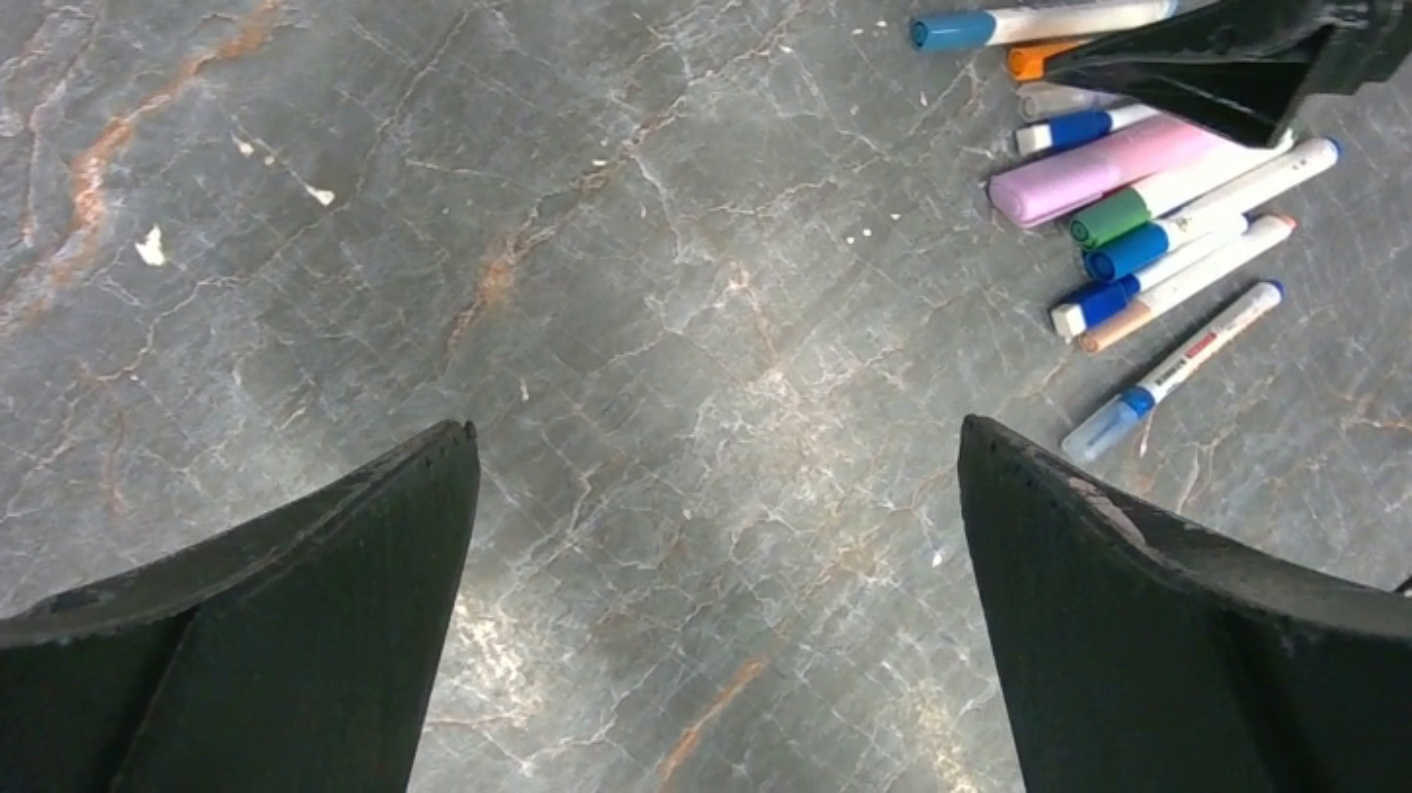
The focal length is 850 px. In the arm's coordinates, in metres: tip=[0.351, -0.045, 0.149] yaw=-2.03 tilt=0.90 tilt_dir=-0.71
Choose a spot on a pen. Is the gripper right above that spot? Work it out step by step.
Pen: pixel (1157, 301)
Spot straight below the gripper: (593, 373)
Offset right in the picture: about 0.235 m
Offset up in the picture: about 0.025 m
Picture right, in the arm's axes = (cos(yaw), sin(yaw)) = (cos(-2.03), sin(-2.03)) = (-0.443, -0.896)
Picture up, in the arm's axes = (-sin(yaw), cos(yaw)) = (0.896, -0.443)
Move = offset right * picture right + offset up * picture up = 0.235 * (-0.443, -0.896) + 0.025 * (0.896, -0.443) = (-0.082, -0.222) m
Goal = tip + move = (0.351, -0.045) + (-0.082, -0.222) = (0.269, -0.267) m
Length of the move = sqrt((-0.082)^2 + (-0.222)^2) = 0.237 m
Lined up (within 0.02 m)? 0.237 >= 0.02, so no
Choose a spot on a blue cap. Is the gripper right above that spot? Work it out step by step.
Blue cap: pixel (944, 32)
Spot straight below the gripper: (593, 373)
Offset right in the picture: about 0.129 m
Offset up in the picture: about 0.124 m
Picture right, in the arm's axes = (cos(yaw), sin(yaw)) = (cos(-2.03), sin(-2.03)) = (-0.443, -0.896)
Picture up, in the arm's axes = (-sin(yaw), cos(yaw)) = (0.896, -0.443)
Move = offset right * picture right + offset up * picture up = 0.129 * (-0.443, -0.896) + 0.124 * (0.896, -0.443) = (0.054, -0.171) m
Goal = tip + move = (0.351, -0.045) + (0.054, -0.171) = (0.405, -0.216) m
Length of the move = sqrt(0.054^2 + (-0.171)^2) = 0.179 m
Lined up (within 0.02 m)? 0.179 >= 0.02, so no
